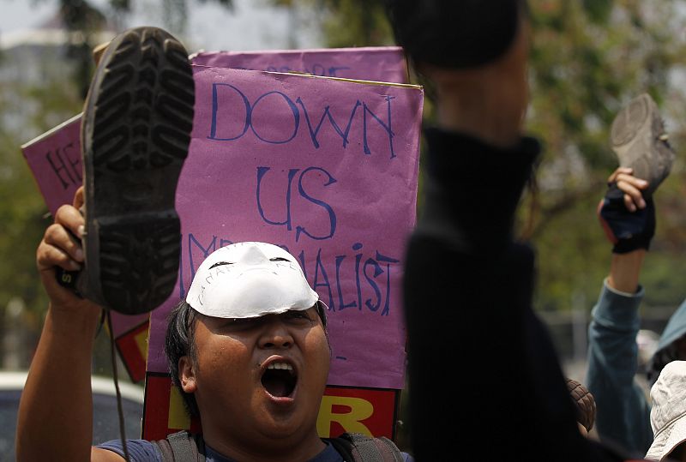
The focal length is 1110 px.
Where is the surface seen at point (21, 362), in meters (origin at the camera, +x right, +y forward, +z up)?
(-7.23, 24.92, -2.95)

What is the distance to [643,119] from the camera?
3.45 m

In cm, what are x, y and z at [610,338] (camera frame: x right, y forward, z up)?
(81, 334, -32)

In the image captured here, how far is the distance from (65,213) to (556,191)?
13325 millimetres

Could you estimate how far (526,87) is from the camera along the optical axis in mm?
1266

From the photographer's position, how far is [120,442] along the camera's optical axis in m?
2.42

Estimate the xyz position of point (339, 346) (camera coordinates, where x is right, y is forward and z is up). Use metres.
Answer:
(-0.01, 3.03, -0.32)

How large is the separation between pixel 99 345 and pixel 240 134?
1851 mm

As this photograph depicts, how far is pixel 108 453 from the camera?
2287 mm

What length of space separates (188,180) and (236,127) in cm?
21

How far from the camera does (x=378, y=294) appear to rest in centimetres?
309

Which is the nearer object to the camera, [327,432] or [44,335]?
[44,335]

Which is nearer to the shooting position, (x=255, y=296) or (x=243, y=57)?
(x=255, y=296)

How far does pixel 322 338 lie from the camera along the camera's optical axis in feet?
8.45

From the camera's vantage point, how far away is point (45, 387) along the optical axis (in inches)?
79.5

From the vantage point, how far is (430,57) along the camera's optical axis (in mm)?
1214

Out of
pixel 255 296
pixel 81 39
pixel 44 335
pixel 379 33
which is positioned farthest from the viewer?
pixel 379 33

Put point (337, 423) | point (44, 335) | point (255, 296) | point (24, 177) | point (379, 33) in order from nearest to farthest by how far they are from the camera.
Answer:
point (44, 335)
point (255, 296)
point (337, 423)
point (379, 33)
point (24, 177)

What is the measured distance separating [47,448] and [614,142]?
6.92 ft

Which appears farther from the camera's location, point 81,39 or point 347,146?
point 81,39

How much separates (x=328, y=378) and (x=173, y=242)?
1.22 metres

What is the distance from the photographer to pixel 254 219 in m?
3.04

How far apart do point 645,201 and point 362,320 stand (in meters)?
0.89
